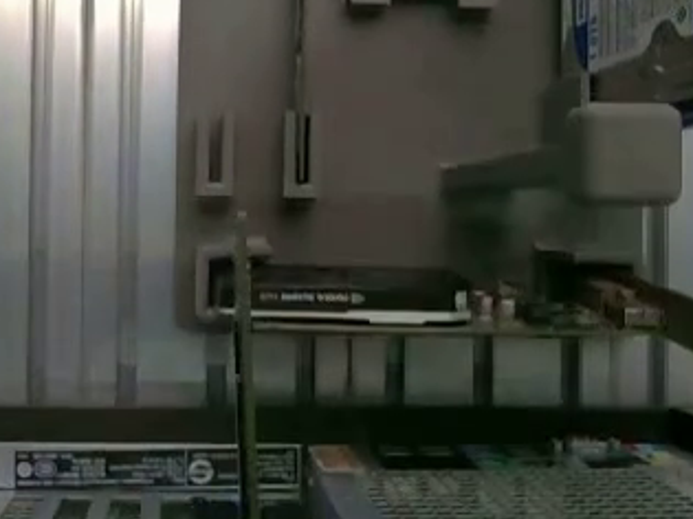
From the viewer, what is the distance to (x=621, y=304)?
0.332 meters

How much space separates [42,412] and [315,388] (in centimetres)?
11.9

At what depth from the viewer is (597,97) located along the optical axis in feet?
1.188

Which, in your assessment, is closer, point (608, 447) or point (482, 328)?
point (482, 328)

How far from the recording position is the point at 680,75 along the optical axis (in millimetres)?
305

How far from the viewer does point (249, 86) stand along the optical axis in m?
0.374

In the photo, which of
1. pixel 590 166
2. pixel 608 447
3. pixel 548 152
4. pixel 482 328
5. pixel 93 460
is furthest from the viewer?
pixel 608 447

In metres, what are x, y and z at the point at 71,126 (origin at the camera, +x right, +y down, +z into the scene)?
(-0.121, -0.058, 0.366)

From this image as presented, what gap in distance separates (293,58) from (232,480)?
0.183m

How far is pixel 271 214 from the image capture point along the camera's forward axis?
376 millimetres

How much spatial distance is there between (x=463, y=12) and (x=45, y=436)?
10.19 inches

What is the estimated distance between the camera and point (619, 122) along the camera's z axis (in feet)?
0.849

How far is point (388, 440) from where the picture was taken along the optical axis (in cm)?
37.8

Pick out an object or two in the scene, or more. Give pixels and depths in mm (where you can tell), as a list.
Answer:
- ram (240,328)
- grey fixture (386,113): 385 mm

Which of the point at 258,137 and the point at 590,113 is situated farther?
the point at 258,137

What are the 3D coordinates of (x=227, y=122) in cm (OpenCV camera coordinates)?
(-5.0, -5.7, 35.7)

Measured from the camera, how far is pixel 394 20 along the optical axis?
1.262 ft

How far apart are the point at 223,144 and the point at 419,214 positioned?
0.093 metres
